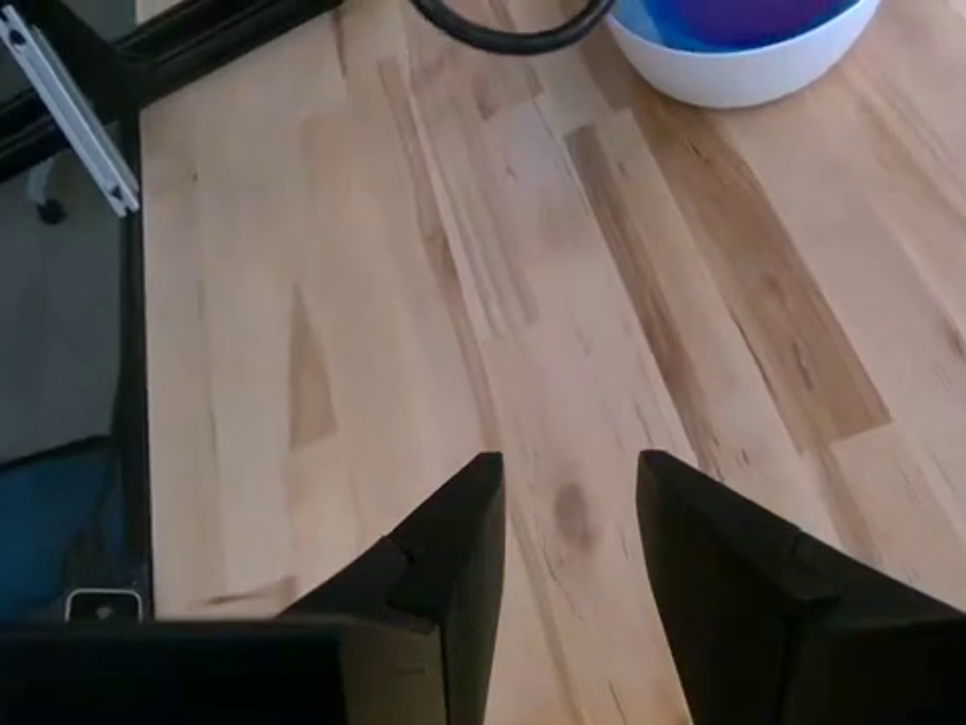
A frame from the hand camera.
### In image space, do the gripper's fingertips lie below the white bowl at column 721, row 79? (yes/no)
yes

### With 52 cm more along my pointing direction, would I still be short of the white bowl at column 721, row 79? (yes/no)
no

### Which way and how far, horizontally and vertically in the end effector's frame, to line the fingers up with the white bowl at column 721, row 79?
right: 9.4 cm, then up: 7.8 cm

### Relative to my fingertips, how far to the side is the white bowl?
right: 9.4 cm

